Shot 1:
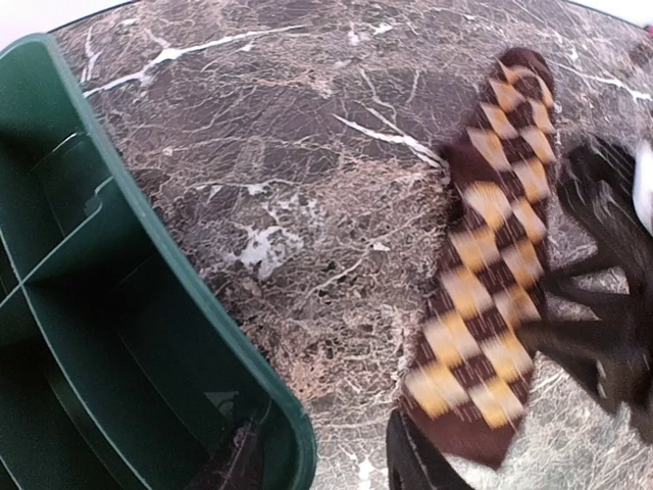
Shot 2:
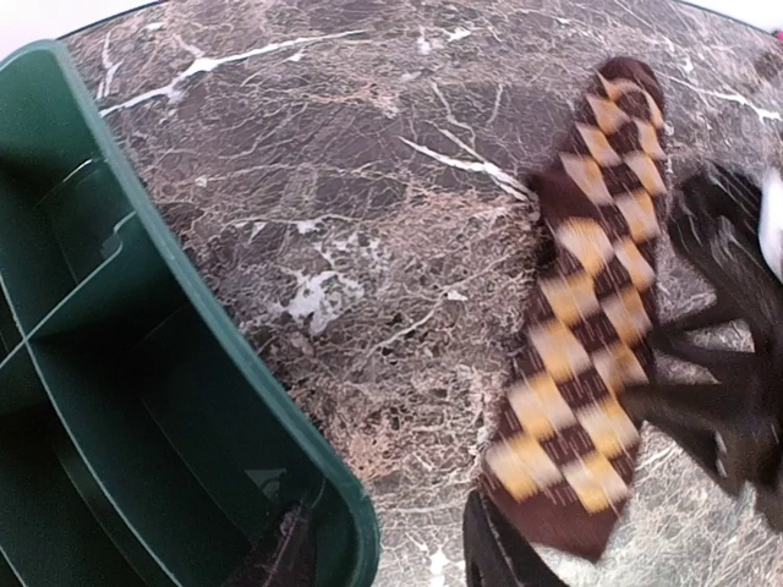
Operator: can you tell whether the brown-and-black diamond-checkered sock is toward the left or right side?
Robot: right
